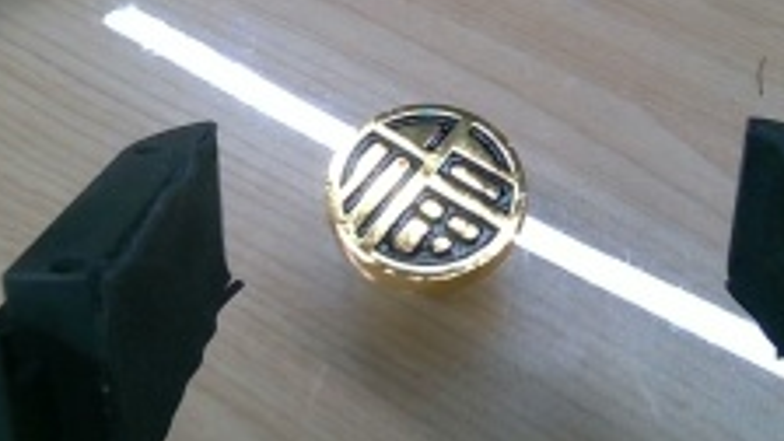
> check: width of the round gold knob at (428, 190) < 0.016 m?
no
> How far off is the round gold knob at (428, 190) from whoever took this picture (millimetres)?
The depth is 124 mm.
